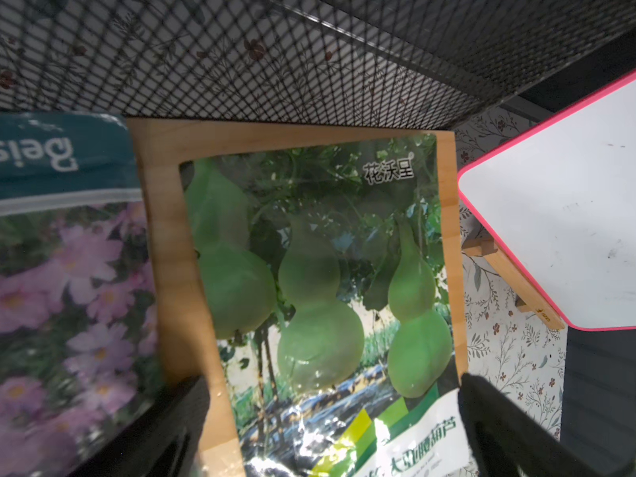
What's the distance to the gourd seed bag at pixel column 320, row 268 from the camera position in cm? Leave out the unit.

11.7

Depth to the shelf at pixel column 162, row 256, please. (in cm) Leave out the unit.

9.6

Judge whether pixel column 93, row 235 lies more than 4 cm away from the camera.

yes

Pixel column 489, row 242 — depth in cm? Leave out the unit.

33.6

Checking: how far is pixel column 117, row 458 from my camera right now in cm? Leave out the unit.

6.3

Which is at a greater distance from the camera, pixel column 353, row 450 or pixel column 184, row 176?

pixel column 353, row 450

Distance of pixel column 620, row 154 from the lens in cm? Leave out the unit.

21.8

